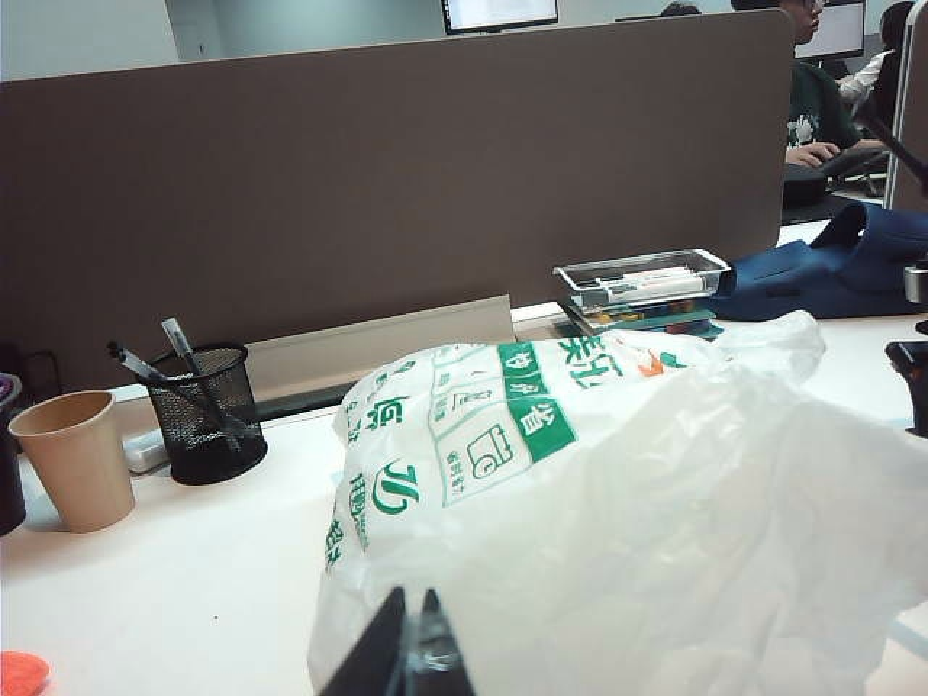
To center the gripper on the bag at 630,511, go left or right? right
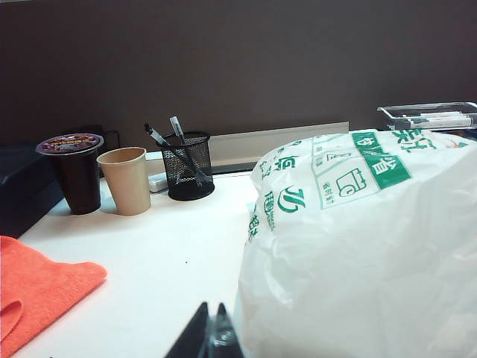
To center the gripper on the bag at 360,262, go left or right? right
